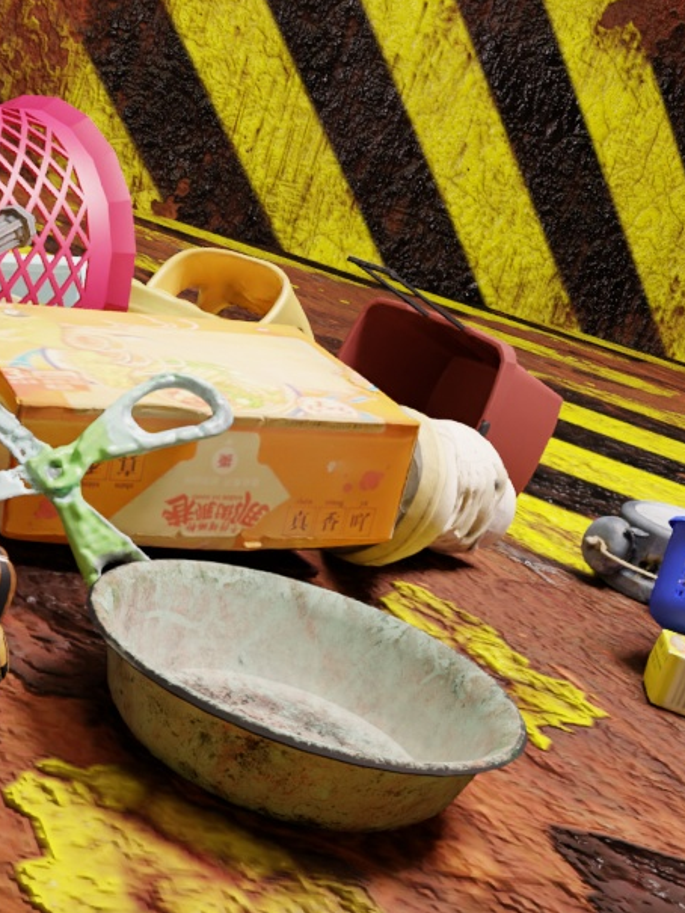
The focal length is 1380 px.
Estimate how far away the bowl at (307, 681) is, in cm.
48.4
